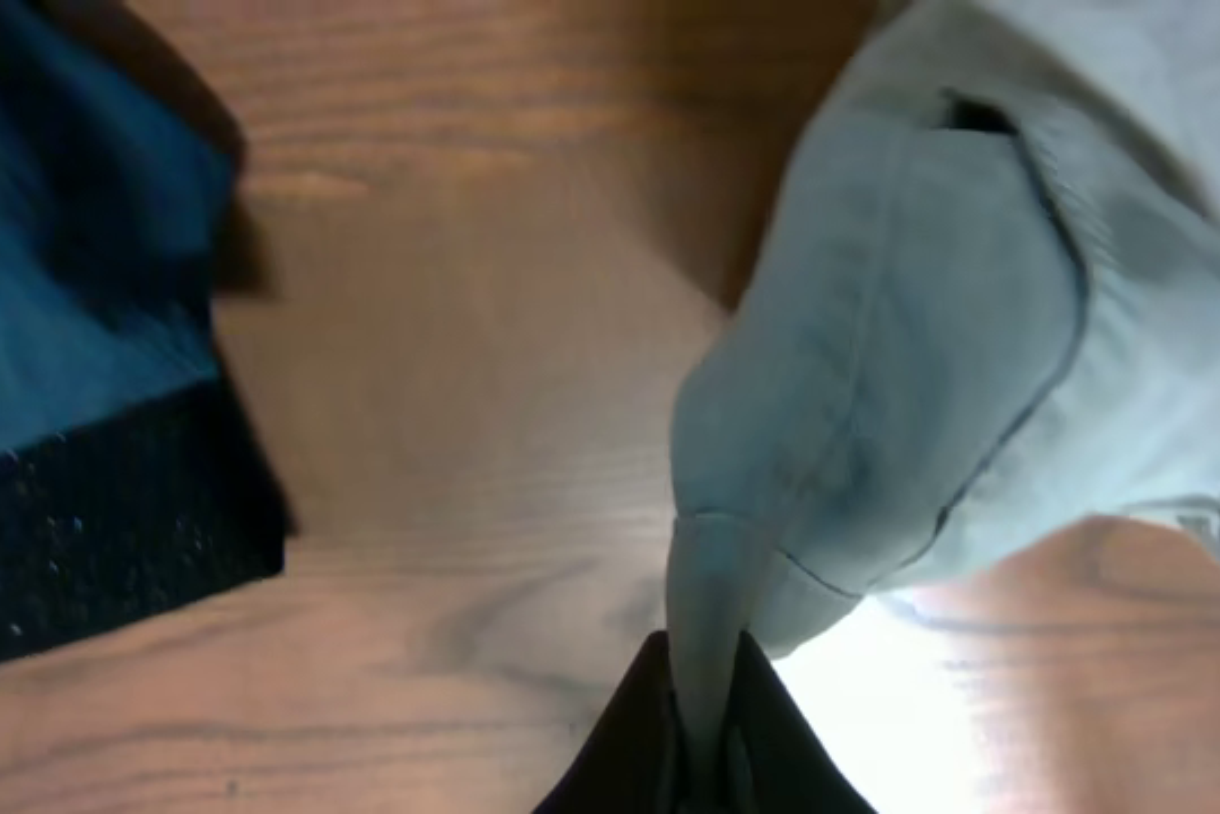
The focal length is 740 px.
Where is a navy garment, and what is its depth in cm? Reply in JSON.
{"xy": [132, 523], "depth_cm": 29.6}
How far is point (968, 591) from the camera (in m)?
0.345
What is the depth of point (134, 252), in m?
0.266
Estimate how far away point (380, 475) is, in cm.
33.7
